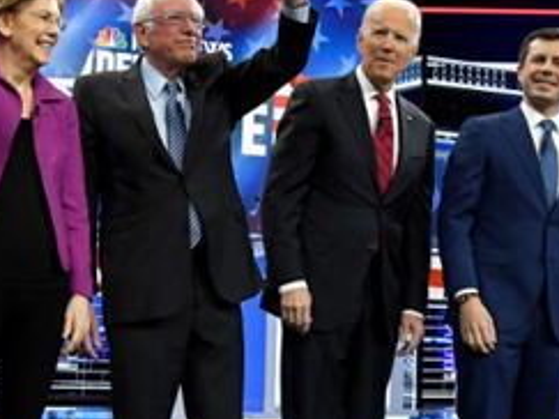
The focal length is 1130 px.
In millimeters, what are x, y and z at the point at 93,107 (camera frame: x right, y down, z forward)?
(-461, -253, 2771)

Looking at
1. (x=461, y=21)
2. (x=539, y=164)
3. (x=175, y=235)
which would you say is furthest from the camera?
(x=461, y=21)

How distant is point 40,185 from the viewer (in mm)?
2443

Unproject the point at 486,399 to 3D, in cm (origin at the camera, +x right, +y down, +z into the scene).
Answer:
(55, 51, 306)

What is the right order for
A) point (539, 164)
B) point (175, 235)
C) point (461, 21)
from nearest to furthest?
1. point (175, 235)
2. point (539, 164)
3. point (461, 21)

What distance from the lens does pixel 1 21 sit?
2490 millimetres

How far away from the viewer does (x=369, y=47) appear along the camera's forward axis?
3078mm

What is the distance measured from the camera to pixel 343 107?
3035 millimetres

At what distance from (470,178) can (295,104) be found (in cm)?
54

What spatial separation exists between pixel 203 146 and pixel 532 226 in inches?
37.9

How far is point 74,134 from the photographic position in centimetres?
256

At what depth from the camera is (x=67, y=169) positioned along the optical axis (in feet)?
8.26

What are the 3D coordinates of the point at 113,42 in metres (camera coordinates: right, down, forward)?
(-0.97, -0.98, 6.61)

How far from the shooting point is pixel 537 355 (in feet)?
10.3

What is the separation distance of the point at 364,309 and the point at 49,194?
963 mm

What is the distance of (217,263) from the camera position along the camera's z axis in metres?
2.74

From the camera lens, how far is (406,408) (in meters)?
8.12

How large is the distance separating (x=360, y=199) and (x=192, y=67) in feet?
1.83

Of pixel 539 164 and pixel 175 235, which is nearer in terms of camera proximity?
pixel 175 235

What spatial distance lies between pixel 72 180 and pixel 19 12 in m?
0.39

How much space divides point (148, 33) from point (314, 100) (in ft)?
1.67

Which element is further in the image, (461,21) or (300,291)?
(461,21)
